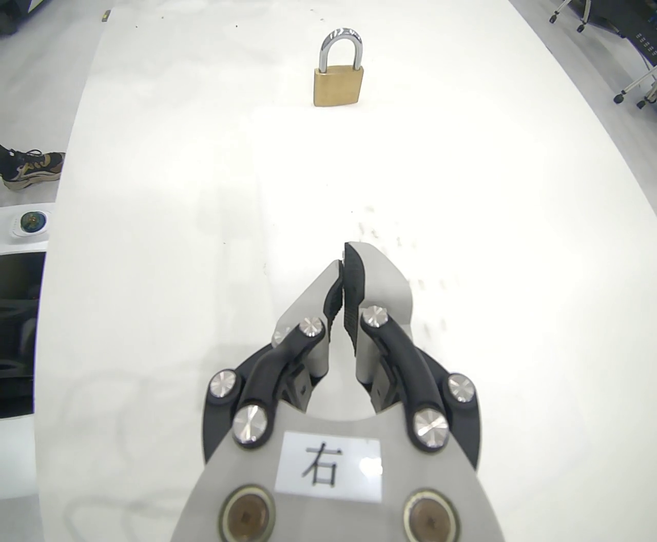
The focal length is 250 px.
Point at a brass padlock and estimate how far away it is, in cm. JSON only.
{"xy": [336, 83], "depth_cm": 21.9}
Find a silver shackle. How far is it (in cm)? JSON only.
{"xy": [343, 33], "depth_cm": 18.8}
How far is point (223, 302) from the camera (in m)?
0.17
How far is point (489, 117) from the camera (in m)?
0.26
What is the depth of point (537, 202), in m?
0.23
